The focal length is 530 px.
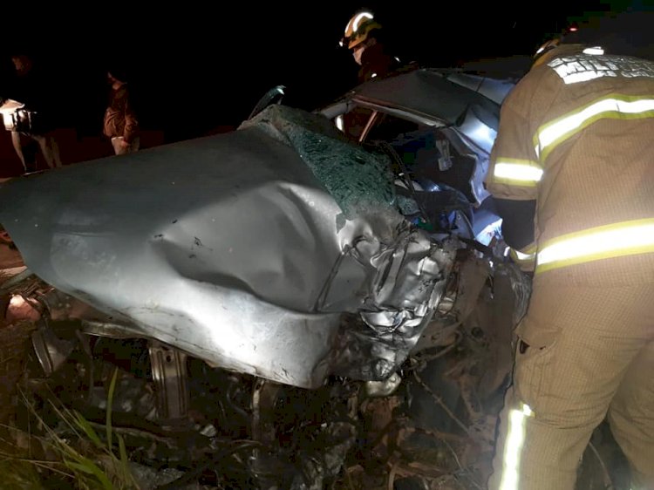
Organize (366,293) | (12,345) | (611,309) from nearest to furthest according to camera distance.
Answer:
(611,309)
(366,293)
(12,345)

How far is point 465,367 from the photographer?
1893 mm

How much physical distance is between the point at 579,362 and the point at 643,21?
2.16 meters

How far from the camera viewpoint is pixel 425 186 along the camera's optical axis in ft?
8.28

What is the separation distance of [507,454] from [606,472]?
0.46 m

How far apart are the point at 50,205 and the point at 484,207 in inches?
75.9

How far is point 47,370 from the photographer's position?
194 centimetres

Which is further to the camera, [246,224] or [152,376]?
[152,376]

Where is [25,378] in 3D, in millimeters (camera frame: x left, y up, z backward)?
(1108, -492, -1965)

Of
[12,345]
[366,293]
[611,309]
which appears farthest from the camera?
[12,345]

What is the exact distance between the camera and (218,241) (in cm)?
157

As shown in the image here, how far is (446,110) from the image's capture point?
8.47ft

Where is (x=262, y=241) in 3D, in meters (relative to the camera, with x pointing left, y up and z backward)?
(0.19, 0.01, -1.62)

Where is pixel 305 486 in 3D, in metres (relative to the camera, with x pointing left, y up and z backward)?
(0.07, -0.83, -1.85)

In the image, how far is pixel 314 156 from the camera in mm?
1846

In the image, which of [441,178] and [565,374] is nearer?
[565,374]

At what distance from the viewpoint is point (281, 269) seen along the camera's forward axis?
5.33ft

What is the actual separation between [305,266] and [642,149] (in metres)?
1.01

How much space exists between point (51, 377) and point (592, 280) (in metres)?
1.85

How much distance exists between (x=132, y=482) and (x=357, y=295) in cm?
106

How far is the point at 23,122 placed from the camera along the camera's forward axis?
20.9ft

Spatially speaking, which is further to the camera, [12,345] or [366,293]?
[12,345]

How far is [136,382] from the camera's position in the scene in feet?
6.70
